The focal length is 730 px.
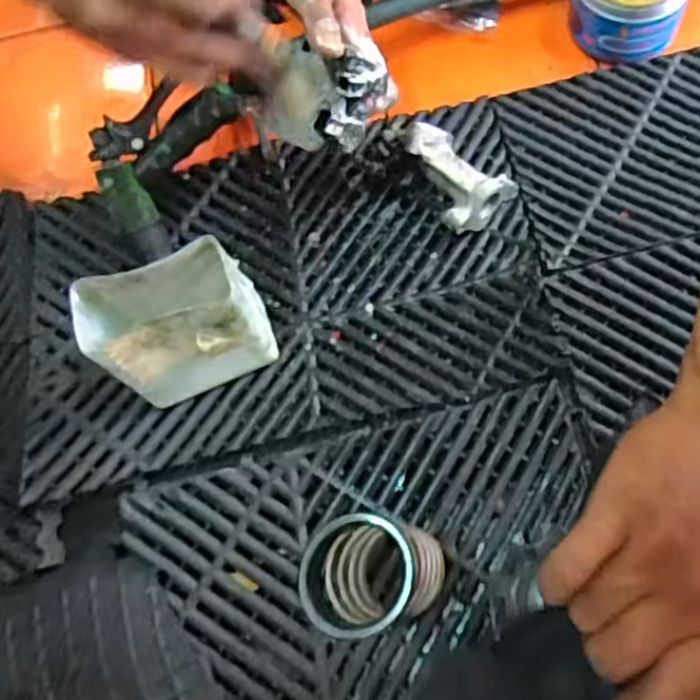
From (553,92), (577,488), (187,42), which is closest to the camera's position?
(187,42)

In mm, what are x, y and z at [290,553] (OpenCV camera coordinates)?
(-30, 133, 555)

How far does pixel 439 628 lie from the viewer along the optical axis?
0.527 m

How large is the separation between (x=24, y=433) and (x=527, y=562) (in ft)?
1.218

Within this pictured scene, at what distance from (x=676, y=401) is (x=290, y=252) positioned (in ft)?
1.276

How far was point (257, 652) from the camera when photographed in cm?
54.5

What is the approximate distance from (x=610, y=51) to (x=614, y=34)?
0.086 feet

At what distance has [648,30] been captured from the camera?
545 millimetres

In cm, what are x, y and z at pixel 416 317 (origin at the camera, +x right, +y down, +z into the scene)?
(5.9, -3.0, 57.9)

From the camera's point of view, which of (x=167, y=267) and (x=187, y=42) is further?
(x=167, y=267)

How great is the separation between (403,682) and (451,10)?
0.541 metres

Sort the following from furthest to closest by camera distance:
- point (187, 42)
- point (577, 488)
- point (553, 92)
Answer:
point (553, 92) > point (577, 488) > point (187, 42)

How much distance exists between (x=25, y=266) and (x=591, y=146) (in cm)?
48.0

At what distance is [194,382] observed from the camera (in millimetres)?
576

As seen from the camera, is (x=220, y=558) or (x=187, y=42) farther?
(x=220, y=558)

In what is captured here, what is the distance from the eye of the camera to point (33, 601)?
582mm

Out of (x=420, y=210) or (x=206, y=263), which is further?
(x=420, y=210)

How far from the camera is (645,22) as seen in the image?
536 mm

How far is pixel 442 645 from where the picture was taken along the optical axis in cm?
52.4

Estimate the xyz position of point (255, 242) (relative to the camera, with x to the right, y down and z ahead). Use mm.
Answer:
(-70, -96, 634)

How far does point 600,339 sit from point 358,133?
239 millimetres

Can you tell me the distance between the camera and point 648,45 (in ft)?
1.859

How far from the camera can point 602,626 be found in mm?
288
